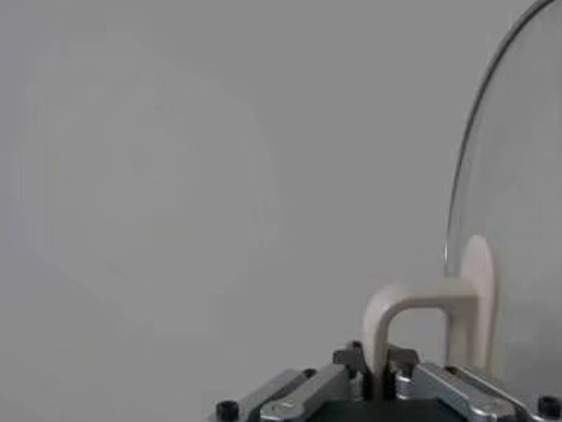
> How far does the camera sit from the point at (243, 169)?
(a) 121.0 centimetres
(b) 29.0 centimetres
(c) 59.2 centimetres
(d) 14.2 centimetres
c
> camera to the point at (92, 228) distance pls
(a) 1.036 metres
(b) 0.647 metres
b
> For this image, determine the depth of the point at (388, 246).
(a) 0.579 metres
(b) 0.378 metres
a
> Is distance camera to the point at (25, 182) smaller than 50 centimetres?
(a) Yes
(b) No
b
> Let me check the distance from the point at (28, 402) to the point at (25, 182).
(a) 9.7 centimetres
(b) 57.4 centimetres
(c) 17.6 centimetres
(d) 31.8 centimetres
d
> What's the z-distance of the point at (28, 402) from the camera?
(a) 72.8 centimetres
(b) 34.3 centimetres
a
